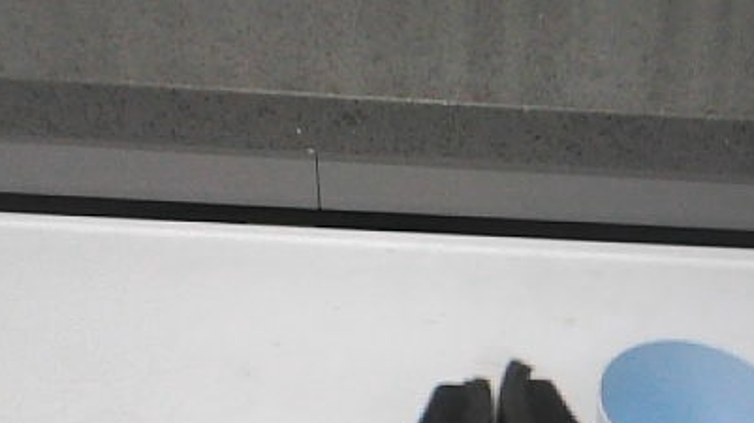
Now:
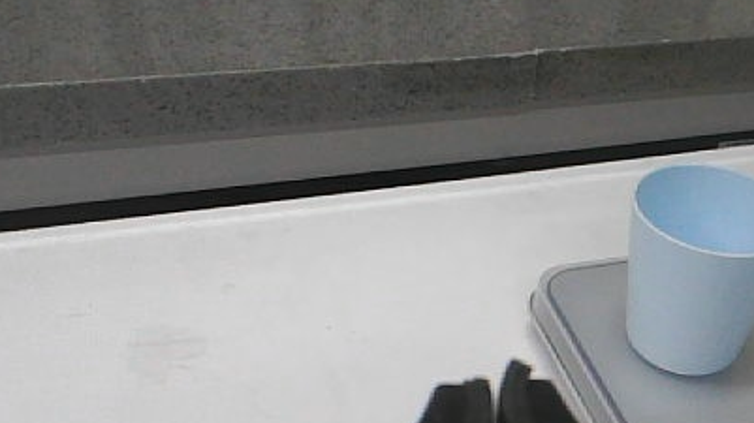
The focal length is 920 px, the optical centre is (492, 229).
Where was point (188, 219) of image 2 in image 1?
[538, 248]
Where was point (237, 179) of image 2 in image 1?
[590, 217]
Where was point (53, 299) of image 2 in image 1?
[411, 304]
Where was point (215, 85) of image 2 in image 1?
[591, 121]
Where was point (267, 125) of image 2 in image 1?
[633, 167]
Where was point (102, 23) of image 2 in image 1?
[493, 51]
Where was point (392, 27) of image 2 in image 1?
out of view
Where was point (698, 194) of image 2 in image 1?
out of view
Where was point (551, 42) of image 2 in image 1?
out of view
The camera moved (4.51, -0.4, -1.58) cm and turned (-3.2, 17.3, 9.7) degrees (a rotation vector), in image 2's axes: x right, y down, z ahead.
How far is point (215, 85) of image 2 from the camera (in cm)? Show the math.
Same point in image 1: (591, 121)
Lens distortion: small
With the camera's turn undone = (591, 121) rotated by (3.2, -17.3, -9.7) degrees = (287, 75)
Parallax in x = 287 − 215 = 72 px
Pixels from centre = 287 − 492 = -205 px
Depth = (focal length × move right − pixels from centre × move ahead) / parallax = (920 × 4.51 − (-205) × (-1.58)) / 72 = (4149.2 − 323.9) / 72 = 3825.3 / 72 = 53.1 cm
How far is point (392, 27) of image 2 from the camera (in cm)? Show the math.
Same point in image 1: out of view, so can't triangulate
Depth ≈ 61.7 cm
